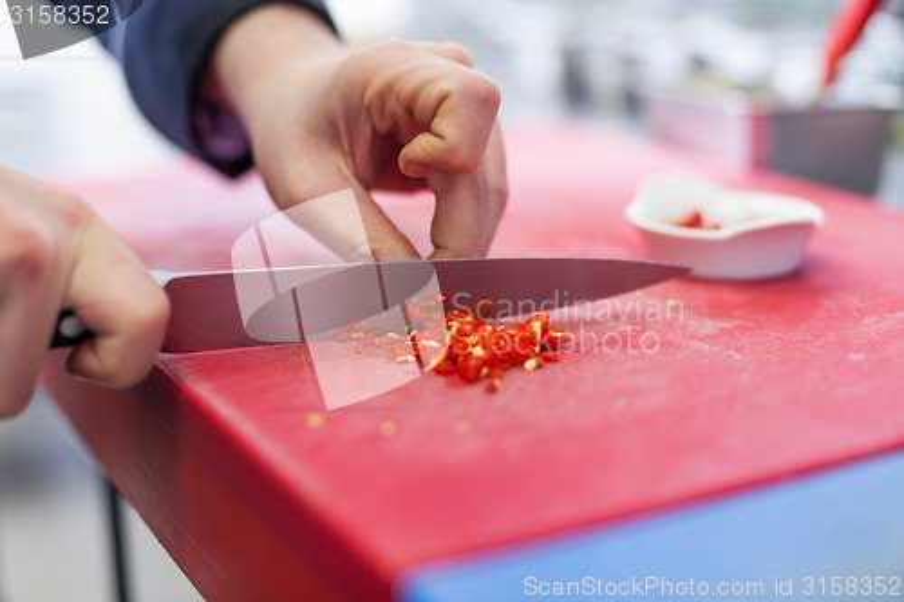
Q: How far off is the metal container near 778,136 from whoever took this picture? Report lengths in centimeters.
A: 98.0
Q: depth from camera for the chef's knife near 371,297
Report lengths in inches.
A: 24.4
